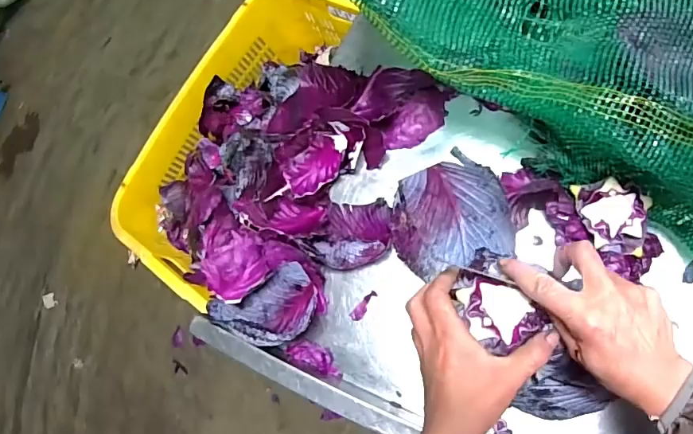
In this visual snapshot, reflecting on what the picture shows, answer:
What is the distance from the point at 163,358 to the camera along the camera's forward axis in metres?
1.443

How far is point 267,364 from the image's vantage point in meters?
0.459

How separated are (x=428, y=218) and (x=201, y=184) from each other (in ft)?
2.046

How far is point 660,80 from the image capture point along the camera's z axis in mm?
322

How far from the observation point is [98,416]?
1441 millimetres

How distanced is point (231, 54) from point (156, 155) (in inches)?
9.71

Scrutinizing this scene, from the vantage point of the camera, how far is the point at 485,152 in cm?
47.0

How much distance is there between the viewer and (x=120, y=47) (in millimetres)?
1781

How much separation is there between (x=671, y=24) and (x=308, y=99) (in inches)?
15.36

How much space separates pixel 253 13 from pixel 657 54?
0.778 metres

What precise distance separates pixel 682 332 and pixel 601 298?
6.96 inches

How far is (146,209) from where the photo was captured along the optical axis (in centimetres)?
95.2

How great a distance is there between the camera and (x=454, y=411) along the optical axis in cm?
30.7

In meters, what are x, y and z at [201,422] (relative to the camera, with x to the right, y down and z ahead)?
(-0.460, 0.594, 1.338)

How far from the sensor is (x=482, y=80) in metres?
0.400

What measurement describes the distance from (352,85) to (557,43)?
0.222 m

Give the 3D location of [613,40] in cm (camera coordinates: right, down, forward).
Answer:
(21.6, -15.9, 35.1)

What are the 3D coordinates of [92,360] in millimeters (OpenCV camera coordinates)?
(-921, 458, 1510)
